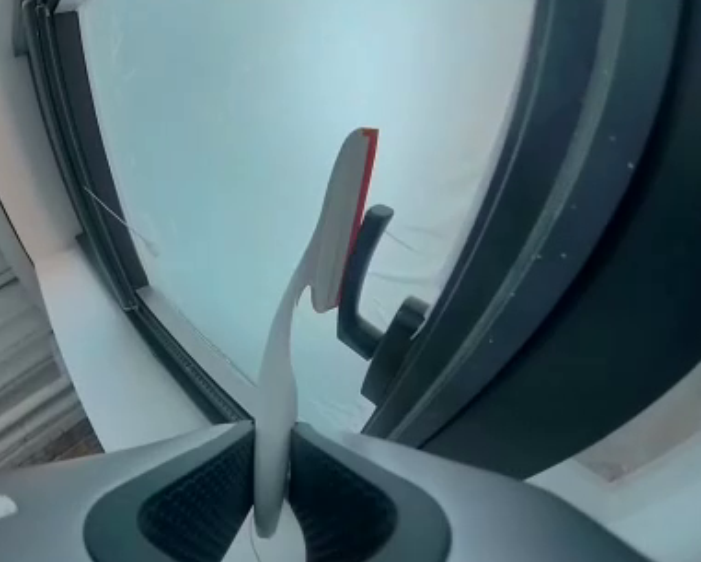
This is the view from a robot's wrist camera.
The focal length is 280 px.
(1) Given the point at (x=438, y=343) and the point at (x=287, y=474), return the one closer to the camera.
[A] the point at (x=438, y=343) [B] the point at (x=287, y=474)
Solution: [B] the point at (x=287, y=474)
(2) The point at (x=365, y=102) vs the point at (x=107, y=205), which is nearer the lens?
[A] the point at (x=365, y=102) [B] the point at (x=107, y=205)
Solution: [A] the point at (x=365, y=102)
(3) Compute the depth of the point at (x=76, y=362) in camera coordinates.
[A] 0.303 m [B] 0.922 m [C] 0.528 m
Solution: [C] 0.528 m
